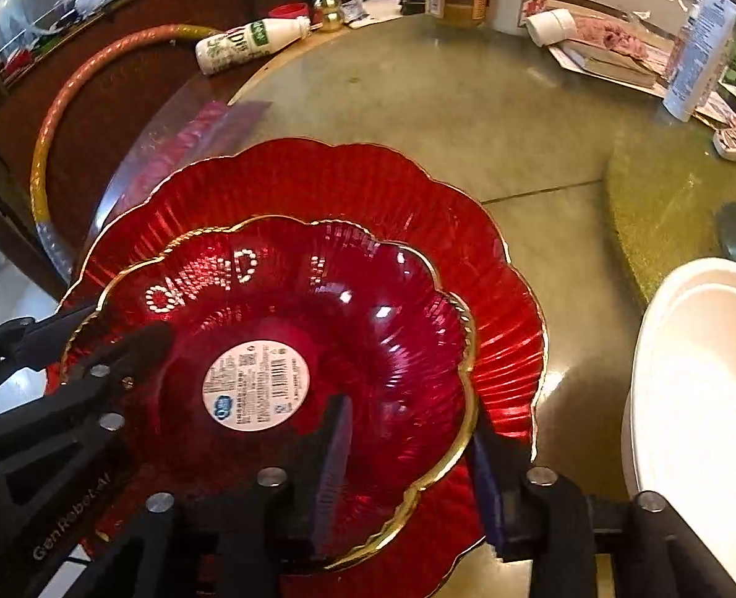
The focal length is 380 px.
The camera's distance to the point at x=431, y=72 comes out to 0.340m.
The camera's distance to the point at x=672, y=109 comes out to 0.274m.
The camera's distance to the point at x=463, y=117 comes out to 0.298m.
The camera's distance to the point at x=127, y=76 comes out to 0.759m.
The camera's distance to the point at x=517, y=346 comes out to 0.119m.
